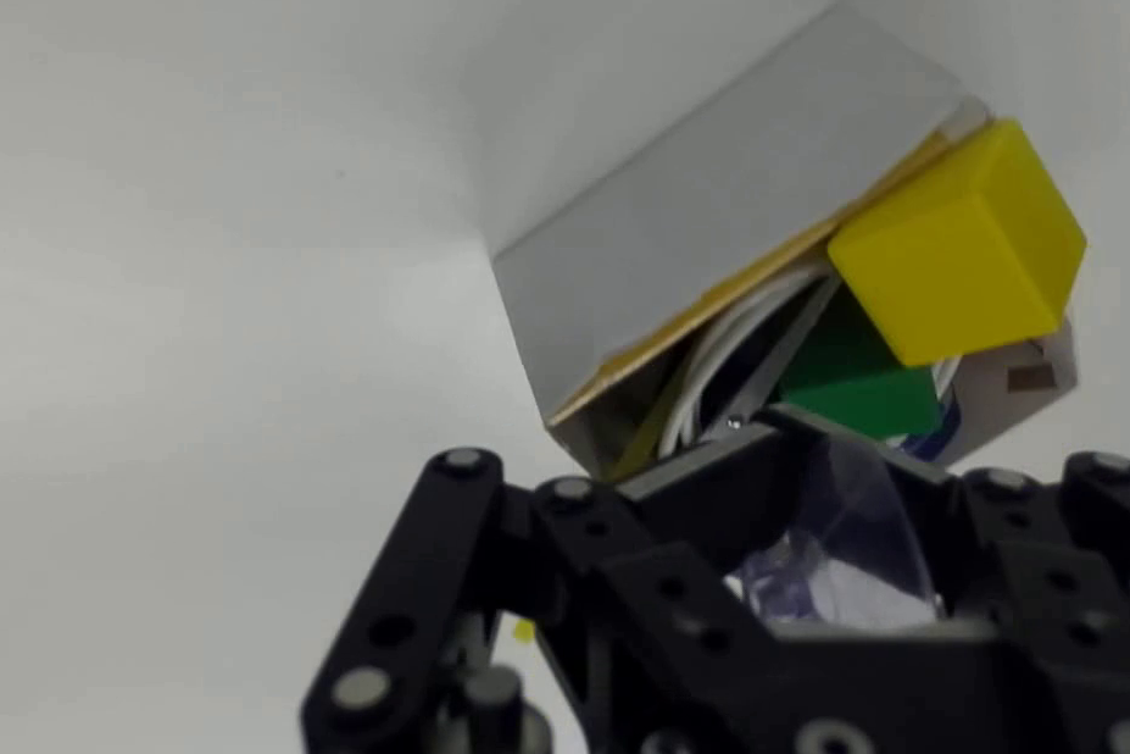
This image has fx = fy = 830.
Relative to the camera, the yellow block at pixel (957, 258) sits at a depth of 23 cm.
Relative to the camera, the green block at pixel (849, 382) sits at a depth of 29 cm.
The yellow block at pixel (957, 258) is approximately 7 cm in width.
